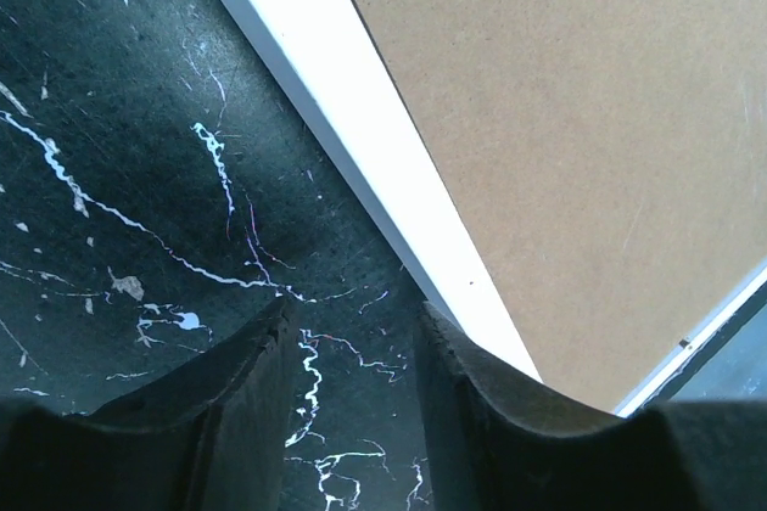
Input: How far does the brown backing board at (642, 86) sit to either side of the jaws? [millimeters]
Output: Maybe 98 mm to the right.
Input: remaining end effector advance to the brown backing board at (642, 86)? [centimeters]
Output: Still 7.3 cm.
